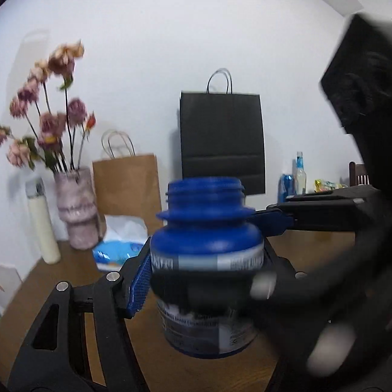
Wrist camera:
What's the z-distance of the blue bottle at (208, 241) from the camera (mm)? Format: JSON
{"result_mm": 82}
Let me know the depth of the spot at pixel (117, 160). Use mm. Format: JSON
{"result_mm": 517}
Tell me if the spot at pixel (287, 53) is farther away than the spot at pixel (105, 264). Format: JSON
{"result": true}
How much is the distance from the blue bottle at (208, 241) to the spot at pixel (117, 160) (mm)? Format: JSON
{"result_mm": 514}
What distance separates the spot at pixel (222, 225) from the camera (mm)? Format: JSON
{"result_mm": 88}
Compute the depth of the spot at pixel (267, 156) in camera coordinates. Use mm. Format: JSON
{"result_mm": 702}
